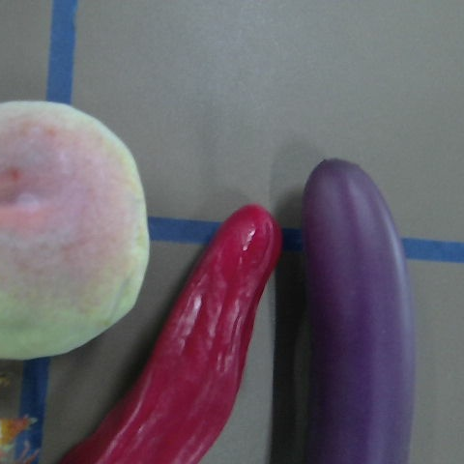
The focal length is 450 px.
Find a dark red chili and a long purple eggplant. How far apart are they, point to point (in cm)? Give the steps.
Dark red chili: at (168, 420), depth: about 15.5 cm
Long purple eggplant: at (362, 313), depth: about 17.2 cm
Offset across the image: about 8.1 cm
Depth offset = 17.2 - 15.5 = 1.7 cm
Straight-line distance = sqrt(offset across the image^2 + depth offset^2) = sqrt(8.1^2 + 1.7^2) = 8.3 cm
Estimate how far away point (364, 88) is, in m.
0.210
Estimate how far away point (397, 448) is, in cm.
17.1
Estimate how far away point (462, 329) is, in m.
0.217
